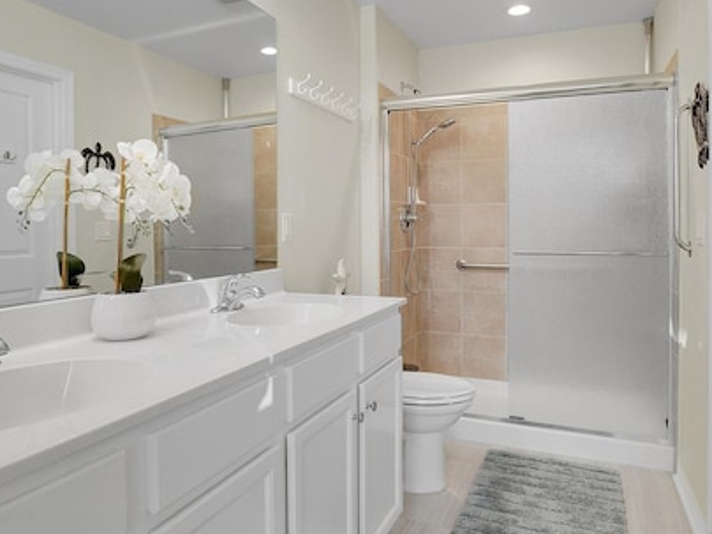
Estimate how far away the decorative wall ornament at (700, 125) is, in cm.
194.4
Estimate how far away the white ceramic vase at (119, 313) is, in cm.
131.5
